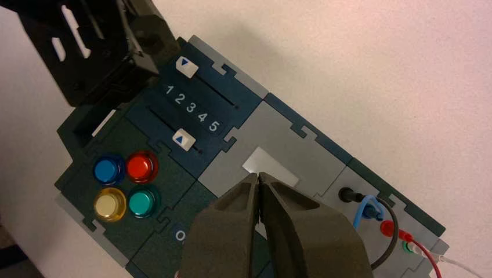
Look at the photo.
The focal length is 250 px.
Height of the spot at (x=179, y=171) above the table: 8.6cm
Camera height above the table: 31.9cm
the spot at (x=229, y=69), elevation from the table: 8.6cm
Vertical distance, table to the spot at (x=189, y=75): 9.4cm
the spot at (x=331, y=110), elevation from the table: 0.0cm
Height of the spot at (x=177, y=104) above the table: 8.7cm
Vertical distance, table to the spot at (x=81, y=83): 20.7cm
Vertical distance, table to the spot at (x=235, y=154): 8.6cm
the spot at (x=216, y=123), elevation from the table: 8.7cm
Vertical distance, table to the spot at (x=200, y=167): 8.6cm
